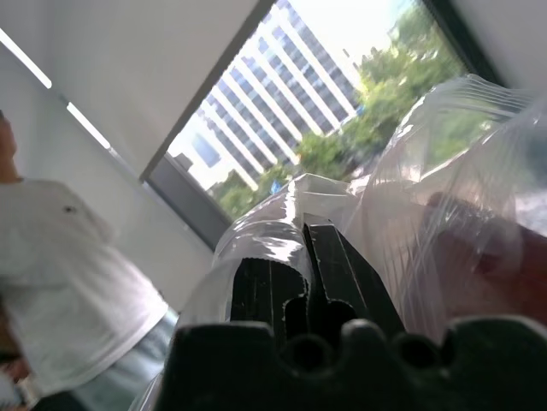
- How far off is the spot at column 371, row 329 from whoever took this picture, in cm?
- The depth is 6.3 cm.
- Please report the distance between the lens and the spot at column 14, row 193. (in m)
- That's 0.982 m.
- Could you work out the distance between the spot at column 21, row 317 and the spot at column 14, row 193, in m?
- 0.356 m
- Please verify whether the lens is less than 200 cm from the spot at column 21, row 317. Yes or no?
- Yes
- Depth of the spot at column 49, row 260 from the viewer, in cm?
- Its depth is about 95.0 cm.
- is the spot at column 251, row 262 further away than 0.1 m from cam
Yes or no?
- No
